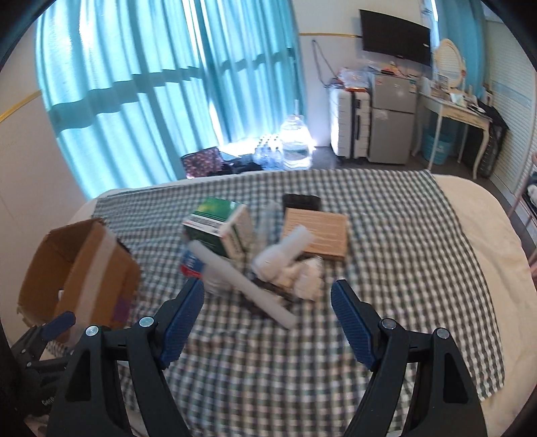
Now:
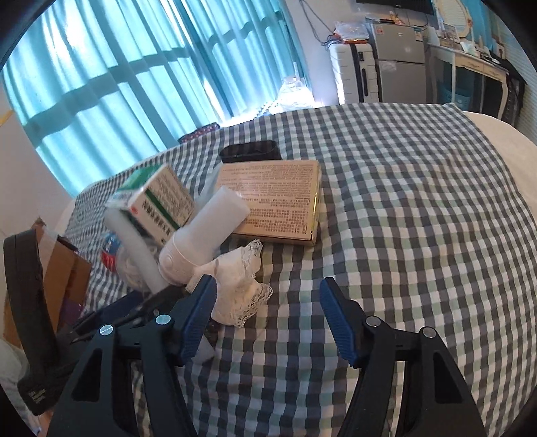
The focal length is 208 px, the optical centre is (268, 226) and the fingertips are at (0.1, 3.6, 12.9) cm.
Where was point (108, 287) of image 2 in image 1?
[171, 287]
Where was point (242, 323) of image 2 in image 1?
[313, 298]
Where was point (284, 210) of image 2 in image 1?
[329, 240]
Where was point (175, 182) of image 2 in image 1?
[247, 216]
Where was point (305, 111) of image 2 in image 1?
[326, 171]
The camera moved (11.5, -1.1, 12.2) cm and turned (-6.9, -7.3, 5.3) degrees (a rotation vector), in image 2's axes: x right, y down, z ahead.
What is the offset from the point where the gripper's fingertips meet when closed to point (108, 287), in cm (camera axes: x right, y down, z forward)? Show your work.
In image 1: (171, 287)
Lens distortion: too large to triangulate
Estimated depth ≈ 22.3 cm
Right of the camera ≈ -22.8 cm
Down from the camera ≈ 8.7 cm
From the fingertips = (right, down, depth) − fingertips = (-22.8, 8.7, 22.3) − (0.1, 3.6, 12.9) = (-22.9, 5.1, 9.4) cm
If I closed now, would that point be between the fingertips? no
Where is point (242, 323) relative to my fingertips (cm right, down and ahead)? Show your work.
In image 1: (313, 298)
Lens distortion: too large to triangulate
Estimated depth ≈ 13.4 cm
Right of the camera ≈ -1.8 cm
Down from the camera ≈ 6.9 cm
From the fingertips = (right, down, depth) − fingertips = (-1.8, 6.9, 13.4) − (0.1, 3.6, 12.9) = (-1.9, 3.3, 0.5) cm
If I closed now, would that point be between the fingertips? no
